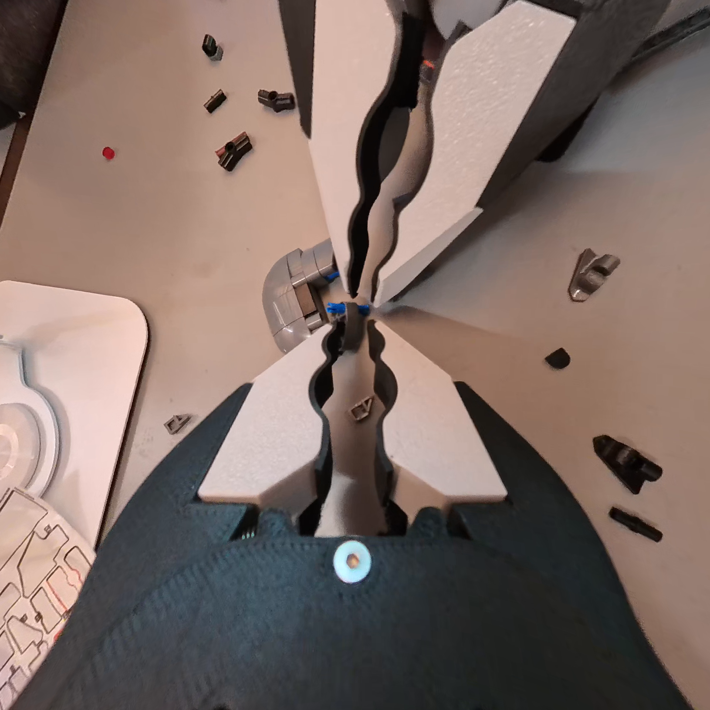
Depth-wise, which is further back, pixel (214,486) or the rounded grey Lego assembly at (288,303)? Format: JSON
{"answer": "rounded grey Lego assembly at (288,303)"}
Depth-wise, which is further back, the small dark grey connector at (352,322) or the printed sheet at (34,545)? Format: JSON
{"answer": "printed sheet"}
Depth-wise, which is further back, the white tray at (96,365) or pixel (255,463)? Format: JSON
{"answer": "white tray at (96,365)"}
Depth-wise, which is further back, the beige table at (192,215) or pixel (369,84)? Format: JSON
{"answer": "beige table at (192,215)"}
Depth-wise, which is further back, the blue pin at (335,307) or the tiny red stud at (108,153)? Format: JSON
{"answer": "tiny red stud"}
Depth-wise, which is further back, pixel (626,465) or pixel (495,6)? Format: JSON
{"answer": "pixel (626,465)"}
What's the z-distance of pixel (545,104) from the camera, in millimeters? Format: JSON
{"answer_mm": 73}
What is the distance between the rounded grey Lego assembly at (288,303) and the blue pin at (335,307), measured point to point, in millimeters? Format: JSON
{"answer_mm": 28}
